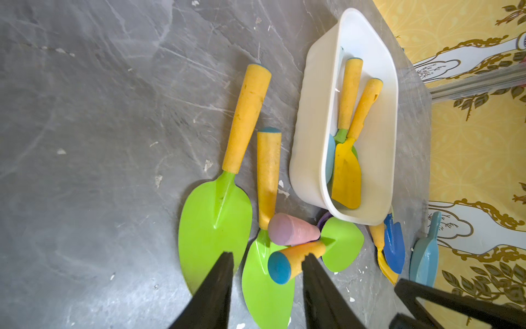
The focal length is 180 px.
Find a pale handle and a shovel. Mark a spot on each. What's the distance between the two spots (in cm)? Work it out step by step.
Pale handle: at (256, 81), depth ~ 17.2 cm
Shovel: at (216, 216), depth ~ 18.2 cm
Difference in the image plane ~ 12.8 cm
Depth difference = 18.2 - 17.2 = 1.0 cm
Straight-line distance = sqrt(difference in the image plane**2 + depth difference**2) = sqrt(12.8**2 + 1.0**2) = 12.8 cm
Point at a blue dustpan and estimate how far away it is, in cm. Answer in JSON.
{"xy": [424, 257], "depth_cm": 49.7}
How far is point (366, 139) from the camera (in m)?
0.31
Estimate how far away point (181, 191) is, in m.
0.17
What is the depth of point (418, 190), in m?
0.52
